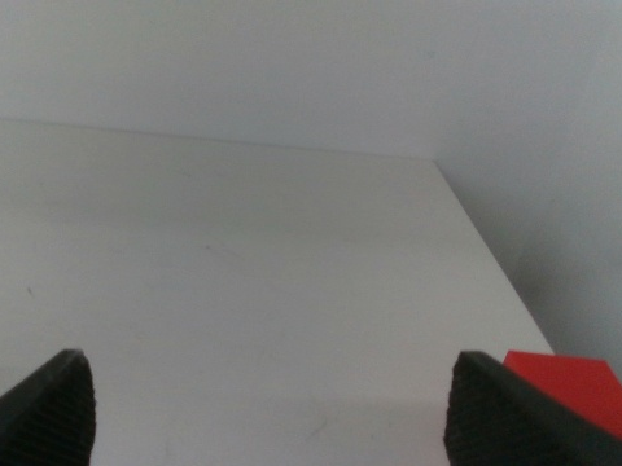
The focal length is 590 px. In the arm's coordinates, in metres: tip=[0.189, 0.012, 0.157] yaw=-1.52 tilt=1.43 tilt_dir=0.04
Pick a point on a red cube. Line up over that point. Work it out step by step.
Red cube: at (581, 396)
Where the gripper would land: below the picture
Gap right in the picture ≈ 0.160 m
Gap up in the picture ≈ 0.119 m
Picture right, in the arm's axes = (cos(yaw), sin(yaw)) = (cos(-1.52), sin(-1.52)) = (0.051, -0.999)
Picture up, in the arm's axes = (-sin(yaw), cos(yaw)) = (0.999, 0.051)
Move = gap right × picture right + gap up × picture up = 0.160 × (0.051, -0.999) + 0.119 × (0.999, 0.051) = (0.127, -0.154) m
Goal = tip + move = (0.189, 0.012) + (0.127, -0.154) = (0.316, -0.142) m
Distance to move = √(0.127² + (-0.154)²) = 0.200 m
Lined up before the move (within 0.02 m)? 0.200 ≥ 0.02, so no
